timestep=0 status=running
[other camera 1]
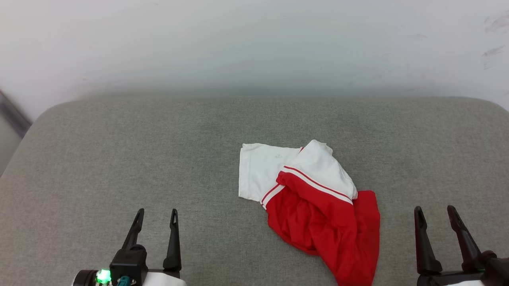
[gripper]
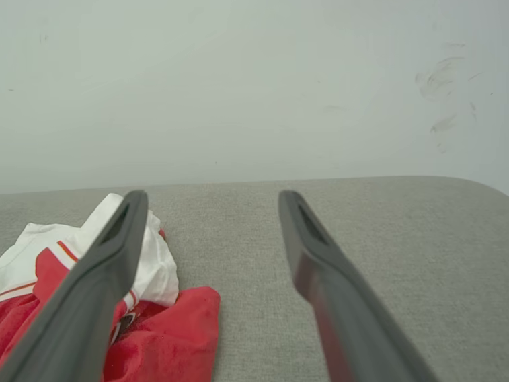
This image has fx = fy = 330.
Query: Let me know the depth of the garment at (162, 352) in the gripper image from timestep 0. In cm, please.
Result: 19.9 cm
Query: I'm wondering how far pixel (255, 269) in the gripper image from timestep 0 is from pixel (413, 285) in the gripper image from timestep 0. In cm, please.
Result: 13.8 cm
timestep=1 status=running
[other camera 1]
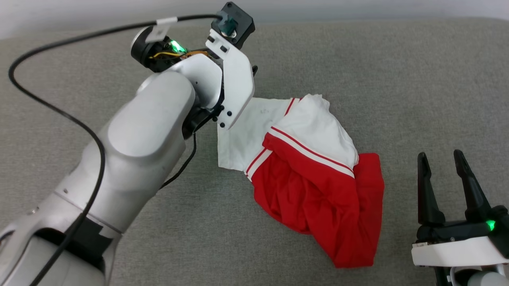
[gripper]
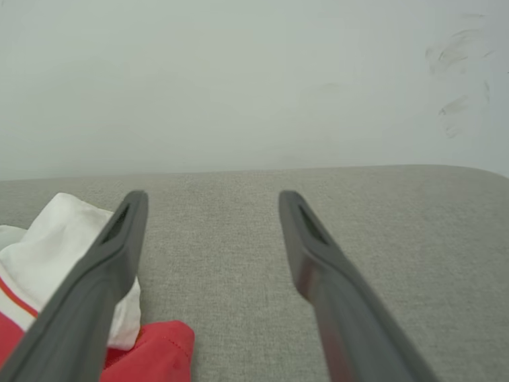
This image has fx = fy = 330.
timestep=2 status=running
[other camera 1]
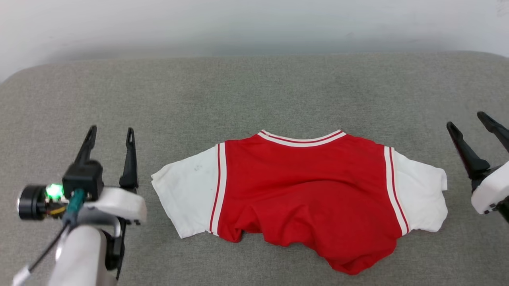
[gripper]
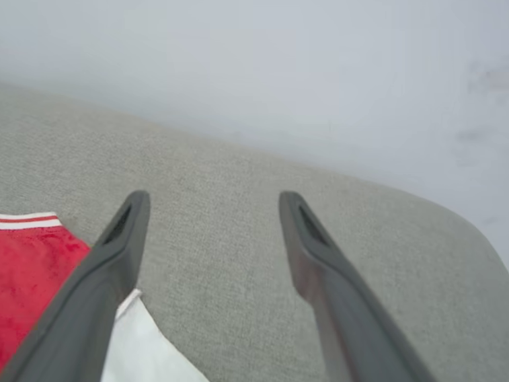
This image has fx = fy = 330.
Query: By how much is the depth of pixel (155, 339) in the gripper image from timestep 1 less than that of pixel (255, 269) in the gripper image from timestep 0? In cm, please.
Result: 13.2 cm
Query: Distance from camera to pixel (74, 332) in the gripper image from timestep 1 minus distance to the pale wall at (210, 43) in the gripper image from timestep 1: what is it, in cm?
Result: -46.6 cm
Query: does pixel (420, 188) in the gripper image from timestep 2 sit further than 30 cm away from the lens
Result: Yes
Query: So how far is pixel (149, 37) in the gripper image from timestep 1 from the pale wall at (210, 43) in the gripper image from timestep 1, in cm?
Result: 10.3 cm
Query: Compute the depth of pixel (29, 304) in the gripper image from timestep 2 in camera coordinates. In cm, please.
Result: 19.6 cm
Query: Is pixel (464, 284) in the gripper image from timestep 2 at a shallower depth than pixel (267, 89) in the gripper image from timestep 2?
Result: Yes
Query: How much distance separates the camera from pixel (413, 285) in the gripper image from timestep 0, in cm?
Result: 30.8 cm
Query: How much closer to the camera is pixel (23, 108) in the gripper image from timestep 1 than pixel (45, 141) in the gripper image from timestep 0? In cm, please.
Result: 10.5 cm
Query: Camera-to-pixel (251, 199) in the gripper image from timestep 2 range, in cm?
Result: 33.5 cm
